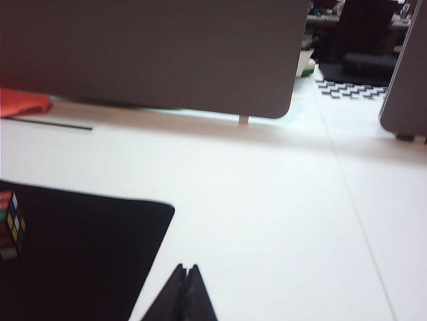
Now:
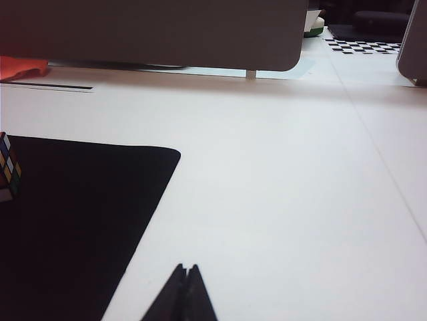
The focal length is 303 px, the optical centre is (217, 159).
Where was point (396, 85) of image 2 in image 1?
[378, 138]
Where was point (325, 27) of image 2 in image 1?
[316, 66]
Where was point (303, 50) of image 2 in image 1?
[294, 93]
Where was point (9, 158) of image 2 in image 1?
[16, 216]
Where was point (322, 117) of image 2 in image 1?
[308, 171]
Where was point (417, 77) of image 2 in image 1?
[397, 131]
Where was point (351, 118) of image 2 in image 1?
[334, 173]
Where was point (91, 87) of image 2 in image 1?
[91, 128]
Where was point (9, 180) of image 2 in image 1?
[15, 240]
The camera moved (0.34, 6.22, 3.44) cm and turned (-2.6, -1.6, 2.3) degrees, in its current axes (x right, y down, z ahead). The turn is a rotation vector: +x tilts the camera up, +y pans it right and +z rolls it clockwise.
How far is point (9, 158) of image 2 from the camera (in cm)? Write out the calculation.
Same point in image 1: (16, 216)
Lens distortion: small
Corrected for the turn = (16, 216) rotated by (2.6, 1.6, -2.3) degrees = (32, 209)
Parallax in y = 209 - 158 = 51 px
Pixels from centre = 209 - 159 = 50 px
Depth = (focal length · move down - pixels from centre · move ahead) / parallax = (303 · 6.22 - 50 · 3.44) / 51 = (1884.66 - 172) / 51 = 1712.66 / 51 = 33.6 cm
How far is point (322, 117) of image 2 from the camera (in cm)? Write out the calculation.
Same point in image 1: (308, 171)
Lens distortion: small
Corrected for the turn = (308, 171) rotated by (2.6, 1.6, -2.3) degrees = (317, 153)
Parallax in y = 153 - 117 = 36 px
Pixels from centre = 153 - 159 = -6 px
Depth = (focal length · move down - pixels from centre · move ahead) / parallax = (303 · 6.22 - (-6) · 3.44) / 36 = (1884.66 - (-20.64)) / 36 = 1905.3 / 36 = 52.9 cm
